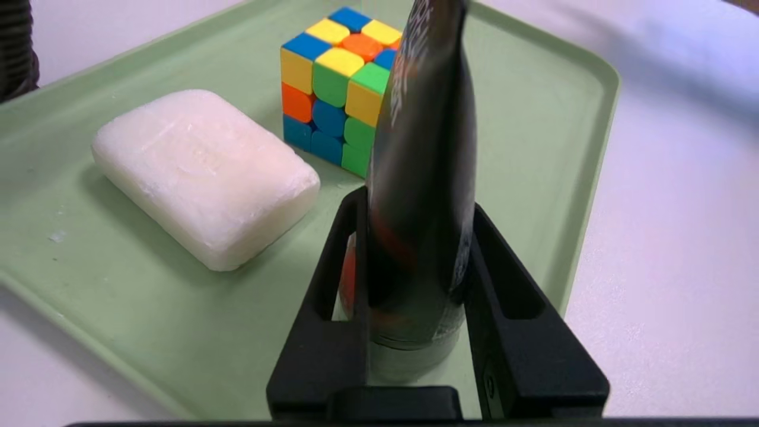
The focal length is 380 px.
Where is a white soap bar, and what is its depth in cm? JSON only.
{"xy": [202, 172], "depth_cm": 15.4}
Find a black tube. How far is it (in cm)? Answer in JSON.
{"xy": [427, 119], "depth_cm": 7.6}
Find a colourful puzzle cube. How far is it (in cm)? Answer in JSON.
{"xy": [338, 83], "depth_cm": 16.9}
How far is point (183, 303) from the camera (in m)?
0.15
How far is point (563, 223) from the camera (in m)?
0.21
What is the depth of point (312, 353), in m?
0.08
